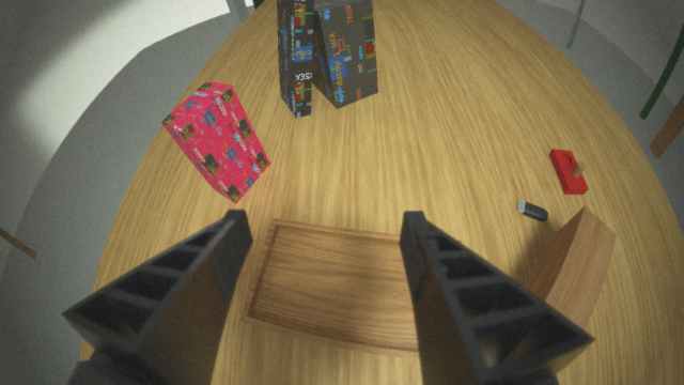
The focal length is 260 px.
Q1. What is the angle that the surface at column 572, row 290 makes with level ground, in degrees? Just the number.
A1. 0

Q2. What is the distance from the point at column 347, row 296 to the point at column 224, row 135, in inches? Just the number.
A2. 8

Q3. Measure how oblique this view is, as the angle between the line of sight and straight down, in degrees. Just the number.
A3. 35

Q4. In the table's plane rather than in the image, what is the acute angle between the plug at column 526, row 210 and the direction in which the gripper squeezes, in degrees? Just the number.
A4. 26

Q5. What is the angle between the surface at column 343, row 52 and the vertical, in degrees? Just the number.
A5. 0

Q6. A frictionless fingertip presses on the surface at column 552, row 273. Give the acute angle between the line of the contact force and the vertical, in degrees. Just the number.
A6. 90

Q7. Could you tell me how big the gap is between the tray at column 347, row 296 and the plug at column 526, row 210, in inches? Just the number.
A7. 4

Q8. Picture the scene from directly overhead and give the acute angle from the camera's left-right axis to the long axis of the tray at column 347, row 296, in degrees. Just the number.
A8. 12

